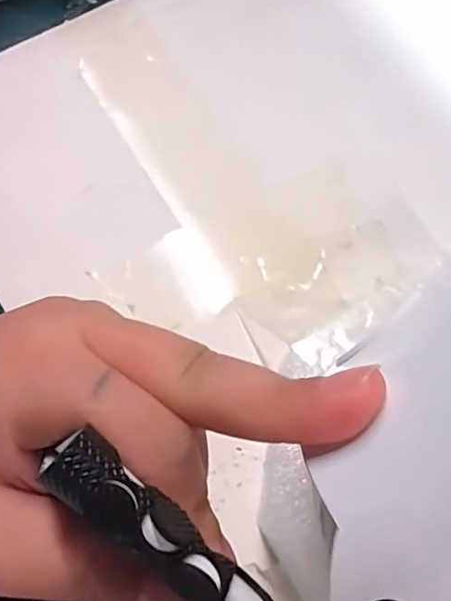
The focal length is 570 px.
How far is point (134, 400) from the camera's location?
124mm

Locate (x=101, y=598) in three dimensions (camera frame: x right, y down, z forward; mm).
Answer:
(-28, 67, 128)

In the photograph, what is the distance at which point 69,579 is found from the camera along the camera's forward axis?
126 mm

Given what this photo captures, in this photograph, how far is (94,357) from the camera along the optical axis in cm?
12.7

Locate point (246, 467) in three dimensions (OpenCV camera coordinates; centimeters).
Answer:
(0.8, 6.7, 22.7)

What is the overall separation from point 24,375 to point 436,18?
1.050ft

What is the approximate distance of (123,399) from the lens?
123 millimetres

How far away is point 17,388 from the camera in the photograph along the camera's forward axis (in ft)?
0.399

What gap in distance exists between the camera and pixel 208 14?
315 millimetres

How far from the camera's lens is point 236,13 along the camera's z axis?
1.051 feet

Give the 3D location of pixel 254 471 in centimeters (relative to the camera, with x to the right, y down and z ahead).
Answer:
(1.1, 6.8, 22.6)

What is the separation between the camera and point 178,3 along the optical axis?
309mm

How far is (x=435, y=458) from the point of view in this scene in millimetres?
108
